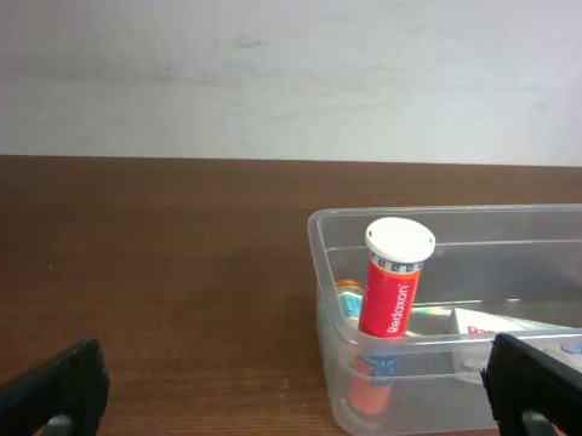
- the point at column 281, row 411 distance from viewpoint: 10.4 inches
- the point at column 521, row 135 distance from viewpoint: 24.4 inches
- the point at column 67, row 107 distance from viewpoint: 23.3 inches
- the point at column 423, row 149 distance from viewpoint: 24.9 inches
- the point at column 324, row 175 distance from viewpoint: 23.2 inches
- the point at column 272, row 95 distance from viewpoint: 23.1 inches
